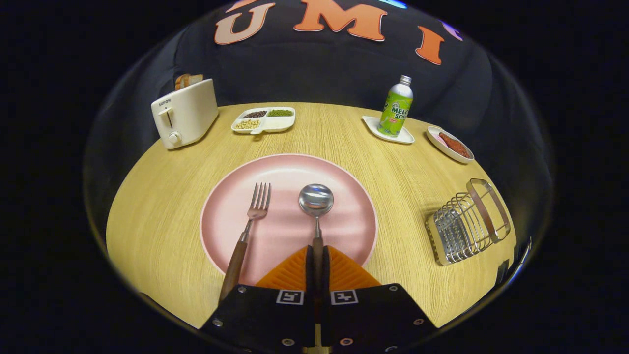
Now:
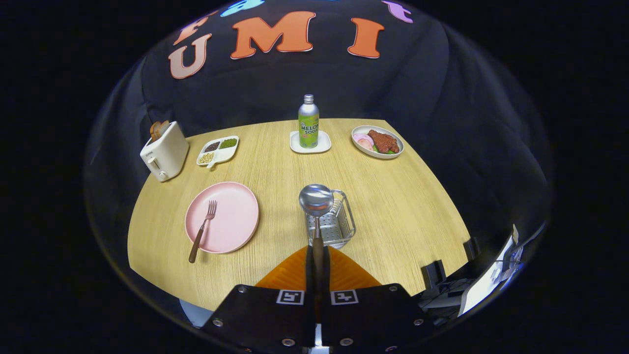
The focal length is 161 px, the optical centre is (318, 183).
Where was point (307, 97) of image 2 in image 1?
[405, 77]
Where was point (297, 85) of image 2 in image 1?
[364, 72]
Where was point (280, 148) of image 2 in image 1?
[356, 130]
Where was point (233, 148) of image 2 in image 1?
[289, 118]
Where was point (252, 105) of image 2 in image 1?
[306, 83]
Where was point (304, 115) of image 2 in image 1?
[400, 95]
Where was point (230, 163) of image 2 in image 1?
[286, 135]
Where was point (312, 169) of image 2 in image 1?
[405, 159]
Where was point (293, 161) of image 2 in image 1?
[379, 147]
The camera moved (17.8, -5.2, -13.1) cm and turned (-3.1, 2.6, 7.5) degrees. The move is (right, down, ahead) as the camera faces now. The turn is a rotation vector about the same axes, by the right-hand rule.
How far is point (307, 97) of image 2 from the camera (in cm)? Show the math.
Match in image 1: (405, 77)
Lens distortion: too large to triangulate
Depth ≈ 36.0 cm
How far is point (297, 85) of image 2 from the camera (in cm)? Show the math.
Match in image 1: (364, 72)
Lens distortion: too large to triangulate
Depth ≈ 56.7 cm
